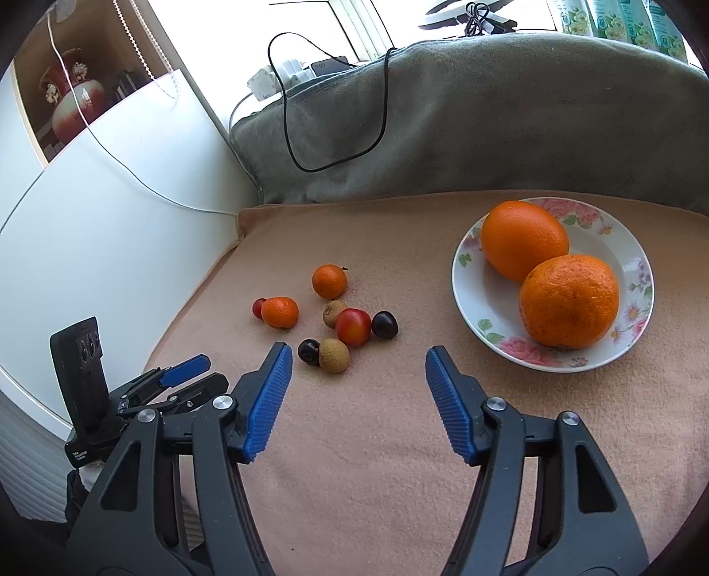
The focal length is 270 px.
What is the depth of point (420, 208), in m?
0.330
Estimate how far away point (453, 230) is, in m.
0.283
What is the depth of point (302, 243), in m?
0.399
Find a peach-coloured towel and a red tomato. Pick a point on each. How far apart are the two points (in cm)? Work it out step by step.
Peach-coloured towel: pixel (358, 484), depth ≈ 14.8 cm
Red tomato: pixel (353, 324), depth ≈ 22.8 cm
Offset across the image ≈ 10.2 cm
Depth offset = 22.8 - 14.8 = 8.0 cm
Straight-line distance = √(offset across the image² + depth offset²) = √(10.2² + 8.0²) = 13.0 cm
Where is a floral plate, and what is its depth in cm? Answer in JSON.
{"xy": [486, 298], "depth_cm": 19.8}
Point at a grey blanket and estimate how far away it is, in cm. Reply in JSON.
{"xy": [510, 110], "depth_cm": 19.1}
